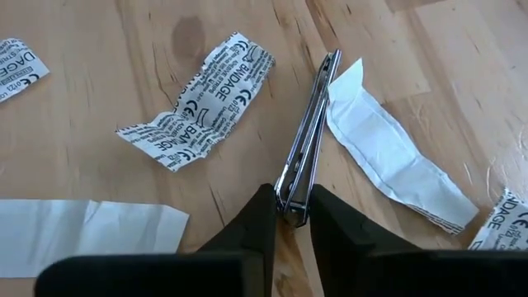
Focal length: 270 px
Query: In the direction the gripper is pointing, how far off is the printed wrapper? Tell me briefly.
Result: About 2.0 cm along the axis.
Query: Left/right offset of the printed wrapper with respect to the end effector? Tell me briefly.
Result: Probably 4.0 cm left.
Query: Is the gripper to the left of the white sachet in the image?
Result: Yes
